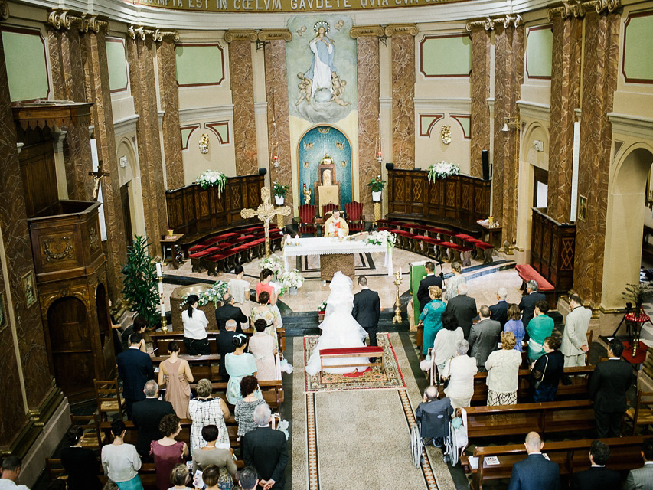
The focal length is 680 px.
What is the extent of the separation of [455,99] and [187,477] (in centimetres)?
1581

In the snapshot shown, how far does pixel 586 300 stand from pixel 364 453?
605 cm

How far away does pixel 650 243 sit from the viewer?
17453mm

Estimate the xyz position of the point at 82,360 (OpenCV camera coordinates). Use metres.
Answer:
(-3.94, 1.86, 11.07)

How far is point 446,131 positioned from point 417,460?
13343mm

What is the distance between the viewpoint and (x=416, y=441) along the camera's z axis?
869 cm

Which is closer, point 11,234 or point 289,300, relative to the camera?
point 11,234

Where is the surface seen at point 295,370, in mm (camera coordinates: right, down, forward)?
(-538, 2215, 12010)

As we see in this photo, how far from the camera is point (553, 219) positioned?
46.4 ft

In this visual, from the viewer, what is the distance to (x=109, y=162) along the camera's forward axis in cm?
1361

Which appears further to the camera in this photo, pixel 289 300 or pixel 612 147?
pixel 289 300

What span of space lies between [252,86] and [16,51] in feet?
35.3

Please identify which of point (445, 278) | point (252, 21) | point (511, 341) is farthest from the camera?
point (252, 21)

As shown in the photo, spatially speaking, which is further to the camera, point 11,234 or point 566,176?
point 566,176

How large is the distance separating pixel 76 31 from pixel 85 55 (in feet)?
1.70

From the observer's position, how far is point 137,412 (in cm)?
777

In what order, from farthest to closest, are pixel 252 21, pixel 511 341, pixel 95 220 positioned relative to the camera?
pixel 252 21
pixel 95 220
pixel 511 341

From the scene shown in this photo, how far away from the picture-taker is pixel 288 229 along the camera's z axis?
70.6 feet

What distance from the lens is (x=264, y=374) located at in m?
10.2

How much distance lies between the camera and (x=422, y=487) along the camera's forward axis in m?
8.37

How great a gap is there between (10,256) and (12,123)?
5.85ft

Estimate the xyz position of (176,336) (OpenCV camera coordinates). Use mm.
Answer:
(-2584, 1576, 11798)

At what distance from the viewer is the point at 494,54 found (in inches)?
717
